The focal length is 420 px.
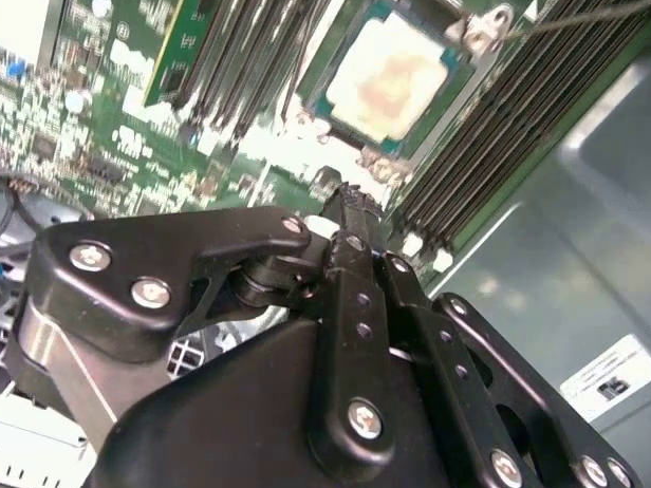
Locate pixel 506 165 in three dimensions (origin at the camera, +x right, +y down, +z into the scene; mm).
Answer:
(91, -39, 210)

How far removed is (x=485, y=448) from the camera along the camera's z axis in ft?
0.224

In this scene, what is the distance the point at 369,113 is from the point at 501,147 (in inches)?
2.71

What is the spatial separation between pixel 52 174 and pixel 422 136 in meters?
0.192

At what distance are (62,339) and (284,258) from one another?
0.189 ft

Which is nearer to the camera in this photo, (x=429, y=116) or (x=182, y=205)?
(x=429, y=116)

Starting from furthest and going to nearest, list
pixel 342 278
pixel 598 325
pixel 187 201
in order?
1. pixel 187 201
2. pixel 598 325
3. pixel 342 278

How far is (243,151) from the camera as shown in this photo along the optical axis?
8.27 inches

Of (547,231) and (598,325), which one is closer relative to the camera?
(598,325)

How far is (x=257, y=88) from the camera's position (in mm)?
191

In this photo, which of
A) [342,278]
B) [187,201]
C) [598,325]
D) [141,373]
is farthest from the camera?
[187,201]

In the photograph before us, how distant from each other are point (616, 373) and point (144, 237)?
148 millimetres

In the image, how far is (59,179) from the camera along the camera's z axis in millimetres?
219

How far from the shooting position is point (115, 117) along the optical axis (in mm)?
201

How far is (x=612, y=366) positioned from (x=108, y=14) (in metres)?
0.237

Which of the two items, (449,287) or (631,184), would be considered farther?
(449,287)

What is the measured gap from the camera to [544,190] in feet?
0.667

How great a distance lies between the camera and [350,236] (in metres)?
0.130

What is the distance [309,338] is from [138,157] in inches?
6.76

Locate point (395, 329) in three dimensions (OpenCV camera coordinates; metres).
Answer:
(0.017, 0.021, 0.105)

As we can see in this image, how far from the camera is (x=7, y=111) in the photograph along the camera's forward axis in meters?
0.199

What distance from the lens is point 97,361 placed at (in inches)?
2.52

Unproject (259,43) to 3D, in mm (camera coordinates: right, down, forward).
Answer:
(-29, -87, 181)
